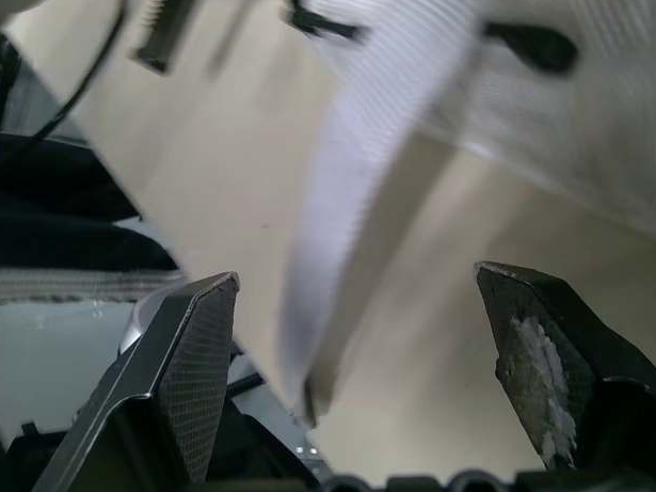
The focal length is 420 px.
What distance separates the point at column 630, row 365 from the camera?
1: 9 centimeters
2: 6 centimeters
2

What distance separates the point at column 195, row 334 from the camera?
1: 7 centimeters
2: 2 centimeters
3: 4 centimeters
4: 1 centimeter
1

What distance separates the point at column 502, row 328 from the camera?
1: 4 centimeters
2: 14 centimeters
3: 9 centimeters
4: 6 centimeters
3

What distance separates the point at column 148, row 329 from the camera?
1: 7 centimeters
2: 4 centimeters
1

What distance separates the point at column 539, row 192 from the camera?
1: 11 centimeters
2: 41 centimeters
3: 78 centimeters
4: 21 centimeters
1

What distance separates the point at column 546, row 296 from the camera?
1: 20 centimeters
2: 5 centimeters
3: 7 centimeters
4: 12 centimeters
3

If I'm looking through this camera, how far away is the point at column 392, row 315?
1: 13 centimeters
2: 25 centimeters
3: 7 centimeters
1

